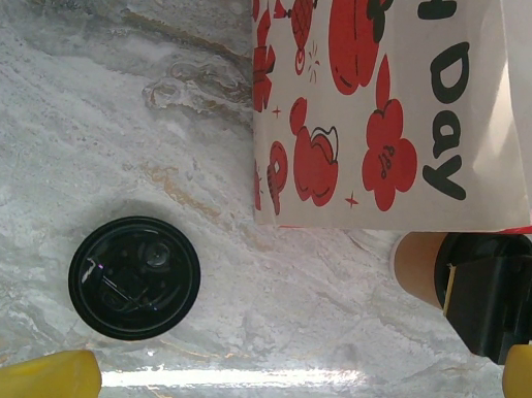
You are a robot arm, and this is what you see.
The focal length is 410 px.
For someone looking through this camera's viewfinder, is the spare lid on their right or left? Left.
Is the list [the takeout coffee, the spare lid] already sorted by image x from largest to smallest, with x growing rightward? Yes.
Would the takeout coffee be right of centre in a horizontally flipped copy of this image? No.
